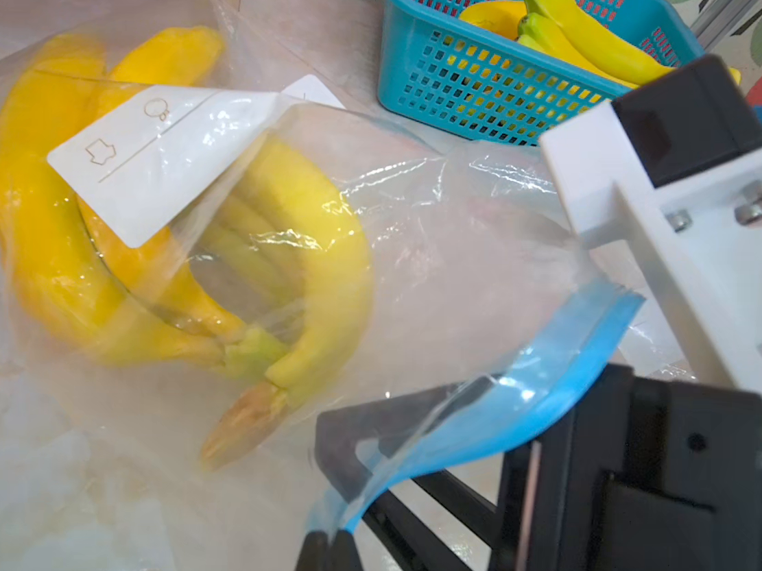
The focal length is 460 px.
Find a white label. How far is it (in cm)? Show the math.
Position in the image: (143, 160)
Edges: (133, 96), (211, 182)
Size in pixels = √((211 - 133)² + (182 - 96)²) = 116 px
Physical size ≈ 4.2 cm
Depth = focal length · physical size / size in pixels = 460 · 4.2 / 116 = 16.7 cm
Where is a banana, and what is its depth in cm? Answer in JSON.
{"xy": [495, 15], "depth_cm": 45.4}
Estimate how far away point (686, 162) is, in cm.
11.4
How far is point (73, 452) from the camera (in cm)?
22.2
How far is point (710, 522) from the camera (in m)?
0.085
